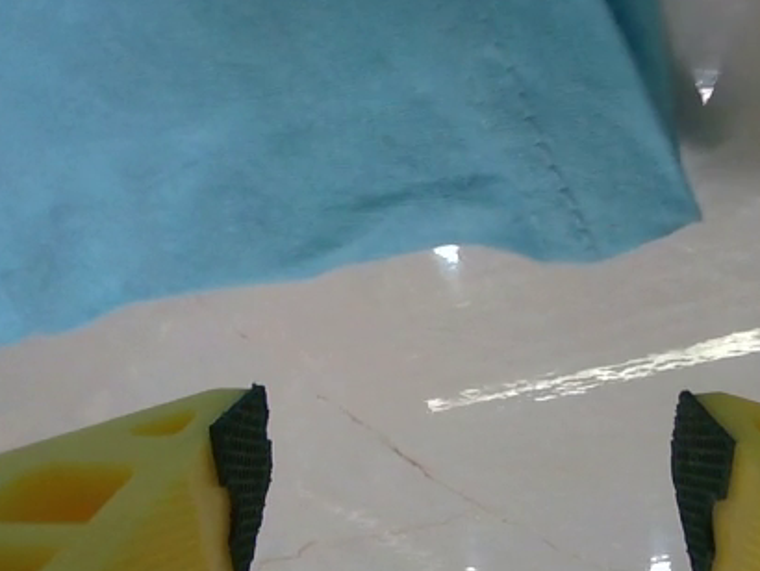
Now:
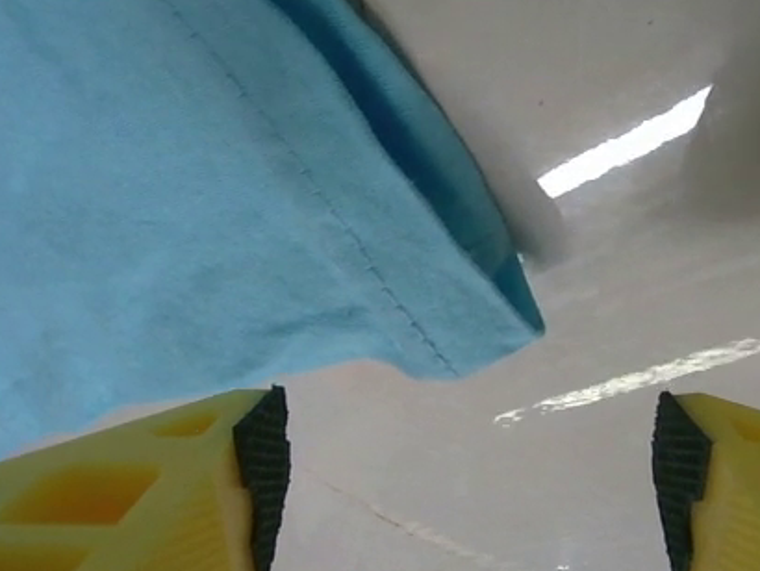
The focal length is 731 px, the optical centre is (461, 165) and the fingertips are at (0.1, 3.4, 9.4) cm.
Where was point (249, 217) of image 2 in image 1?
[368, 61]
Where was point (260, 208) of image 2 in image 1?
[387, 48]
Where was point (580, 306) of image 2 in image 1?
[726, 200]
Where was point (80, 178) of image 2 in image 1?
[161, 4]
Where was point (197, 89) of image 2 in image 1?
out of view
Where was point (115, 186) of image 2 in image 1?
[204, 15]
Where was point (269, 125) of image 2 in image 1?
out of view
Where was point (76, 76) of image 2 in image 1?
out of view
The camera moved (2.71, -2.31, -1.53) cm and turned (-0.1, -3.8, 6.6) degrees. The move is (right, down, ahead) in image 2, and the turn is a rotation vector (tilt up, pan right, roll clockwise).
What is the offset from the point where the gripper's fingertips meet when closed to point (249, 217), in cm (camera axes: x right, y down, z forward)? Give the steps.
Same point in image 1: (368, 61)
Lens distortion: small
Without the rotation = (368, 61) rotated by (0.1, 3.8, -6.6) degrees = (405, 69)
Disparity in x = 405 − 249 = 156 px
Pixels from centre = 405 − 461 = -56 px
Depth = (focal length × move right − pixels from centre × move ahead) / disparity = (731 × 2.71 − (-56) × (-1.53)) / 156 = (1981.01 − 85.68) / 156 = 1895.33 / 156 = 12.1 cm
Right of the camera = (x − centre x) × depth / focal length = (249 − 461) × 12.1 / 731 = -3.5 cm
Down from the camera = (y − centre y) × depth / focal length = (217 − 165) × 12.1 / 731 = 0.9 cm
From the fingertips = (right, down, depth) − fingertips = (-3.5, 0.9, 12.1) − (0.1, 3.4, 9.4) = (-3.6, -2.5, 2.7) cm
Is that point where the fingertips would close? no
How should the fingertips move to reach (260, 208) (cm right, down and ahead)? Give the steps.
Same point in image 1: (387, 48)
Lens distortion: small
Without the rotation = (387, 48) rotated by (0.1, 3.8, -6.6) degrees = (423, 54)
Disparity in x = 423 − 260 = 163 px
Pixels from centre = 423 − 461 = -38 px
Depth = (focal length × move right − pixels from centre × move ahead) / disparity = (731 × 2.71 − (-38) × (-1.53)) / 163 = (1981.01 − 58.14) / 163 = 1922.87 / 163 = 11.8 cm
Right of the camera = (x − centre x) × depth / focal length = (260 − 461) × 11.8 / 731 = -3.2 cm
Down from the camera = (y − centre y) × depth / focal length = (208 − 165) × 11.8 / 731 = 0.7 cm
From the fingertips = (right, down, depth) − fingertips = (-3.2, 0.7, 11.8) − (0.1, 3.4, 9.4) = (-3.3, -2.7, 2.4) cm
Is that point where the fingertips would close? no
